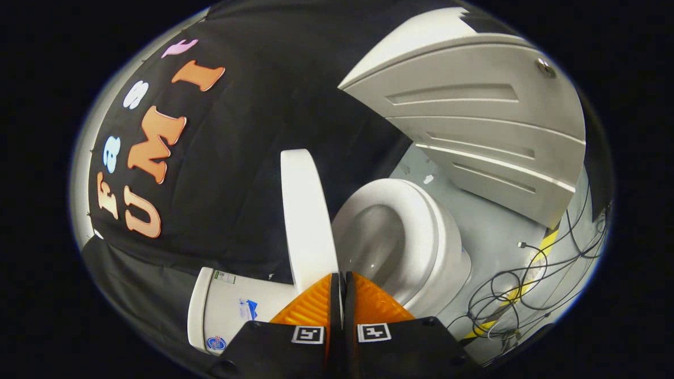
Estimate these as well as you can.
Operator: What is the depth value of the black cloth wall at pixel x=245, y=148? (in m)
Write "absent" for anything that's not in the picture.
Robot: 0.832
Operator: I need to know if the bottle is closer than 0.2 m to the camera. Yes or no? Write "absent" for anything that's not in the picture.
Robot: absent
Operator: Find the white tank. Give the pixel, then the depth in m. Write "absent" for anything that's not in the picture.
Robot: x=228, y=313, 0.313 m
